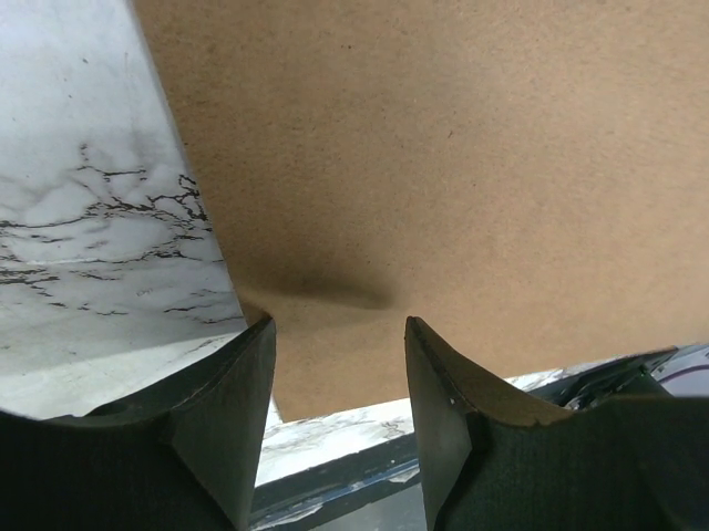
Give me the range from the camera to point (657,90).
0.129 m
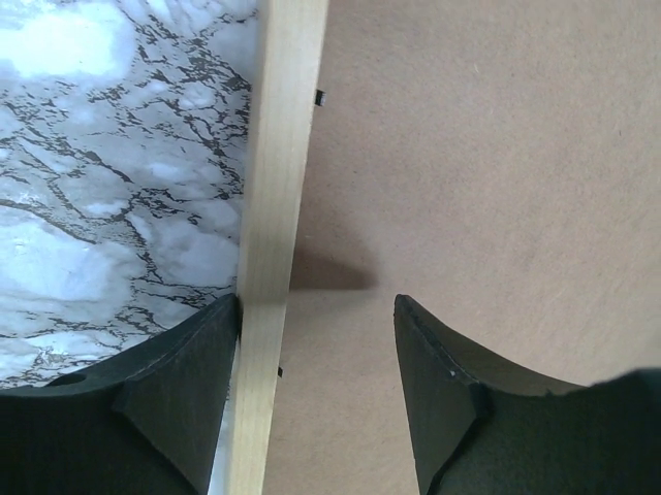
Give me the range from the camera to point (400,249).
0.160 m
